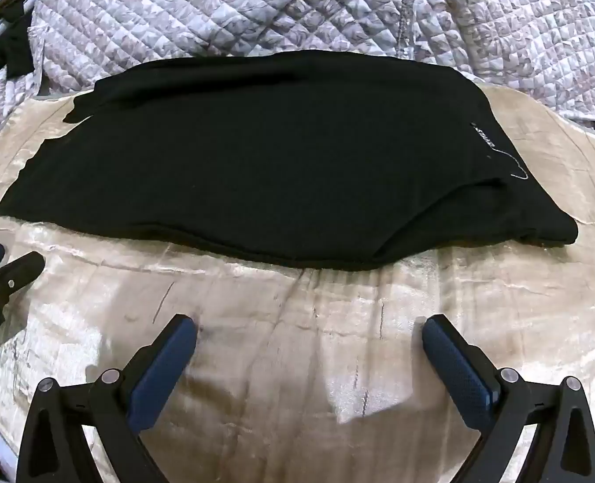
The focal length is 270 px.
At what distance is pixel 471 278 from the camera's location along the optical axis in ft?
0.38

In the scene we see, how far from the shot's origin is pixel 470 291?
110 millimetres

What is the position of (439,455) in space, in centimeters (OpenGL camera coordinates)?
(5.5, -8.4, -7.0)

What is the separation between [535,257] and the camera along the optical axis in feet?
0.38

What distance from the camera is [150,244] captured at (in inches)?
5.42

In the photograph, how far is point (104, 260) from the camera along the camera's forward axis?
0.13m

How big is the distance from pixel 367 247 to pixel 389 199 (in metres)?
0.03

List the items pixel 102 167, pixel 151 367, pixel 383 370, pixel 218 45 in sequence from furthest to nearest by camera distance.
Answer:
pixel 218 45, pixel 102 167, pixel 383 370, pixel 151 367

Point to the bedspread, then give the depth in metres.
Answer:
(309, 386), 0.095 metres

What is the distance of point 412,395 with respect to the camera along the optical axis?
0.09 m

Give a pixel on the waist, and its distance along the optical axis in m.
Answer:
[485, 137], 0.178 m

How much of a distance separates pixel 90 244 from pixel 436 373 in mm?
205

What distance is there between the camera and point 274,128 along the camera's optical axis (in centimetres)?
18.8

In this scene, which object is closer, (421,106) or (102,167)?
(102,167)

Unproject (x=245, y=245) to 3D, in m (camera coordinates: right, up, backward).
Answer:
(-0.025, -0.002, -0.131)

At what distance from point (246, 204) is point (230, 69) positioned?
208 mm

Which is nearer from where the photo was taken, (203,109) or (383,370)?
(383,370)

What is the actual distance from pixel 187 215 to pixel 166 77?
0.27 meters

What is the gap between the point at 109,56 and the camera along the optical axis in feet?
1.07
